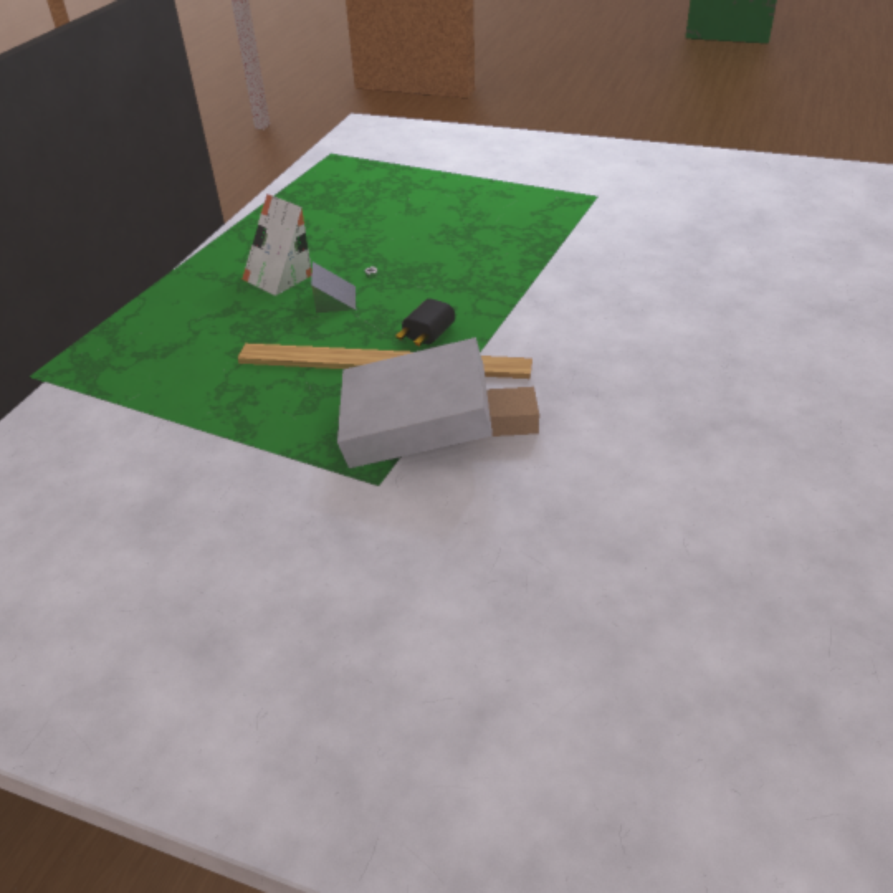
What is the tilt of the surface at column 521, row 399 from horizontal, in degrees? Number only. 0
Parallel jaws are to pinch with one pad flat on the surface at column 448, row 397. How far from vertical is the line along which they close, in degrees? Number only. 12
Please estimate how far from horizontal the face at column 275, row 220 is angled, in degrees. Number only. 56
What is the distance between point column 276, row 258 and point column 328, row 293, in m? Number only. 0.088
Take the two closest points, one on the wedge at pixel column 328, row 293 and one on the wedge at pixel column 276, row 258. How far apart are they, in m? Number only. 0.028
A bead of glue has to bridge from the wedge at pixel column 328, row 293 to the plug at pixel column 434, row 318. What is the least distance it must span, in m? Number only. 0.075
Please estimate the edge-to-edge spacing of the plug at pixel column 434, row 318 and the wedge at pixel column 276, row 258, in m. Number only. 0.162
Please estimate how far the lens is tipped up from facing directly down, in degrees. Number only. 49
